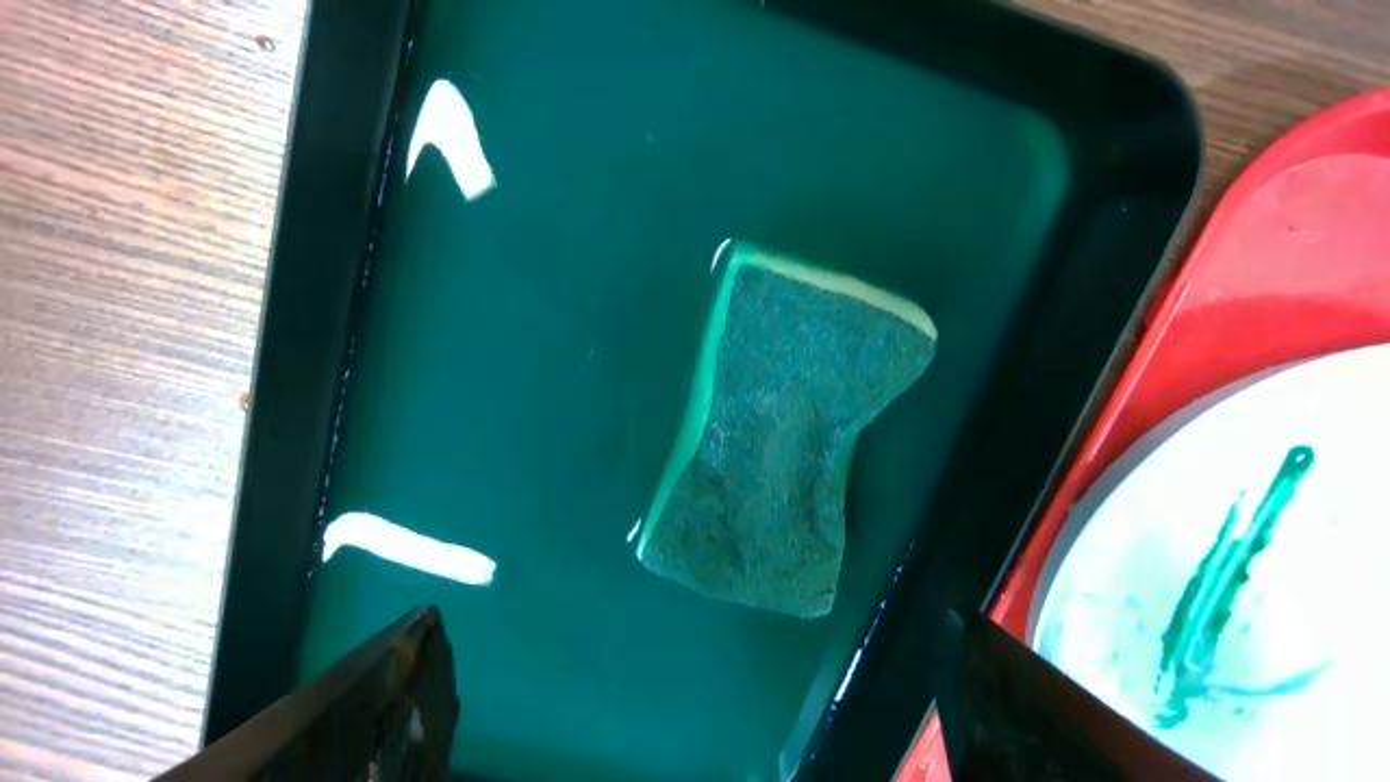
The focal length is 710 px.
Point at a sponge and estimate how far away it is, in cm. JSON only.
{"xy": [782, 424], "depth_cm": 17.7}
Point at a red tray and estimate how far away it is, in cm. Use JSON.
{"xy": [1228, 307], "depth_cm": 19.8}
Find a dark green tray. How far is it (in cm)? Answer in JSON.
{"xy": [546, 261], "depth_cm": 19.1}
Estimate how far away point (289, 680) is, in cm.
22.5
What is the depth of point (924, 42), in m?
0.173
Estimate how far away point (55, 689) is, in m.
0.232
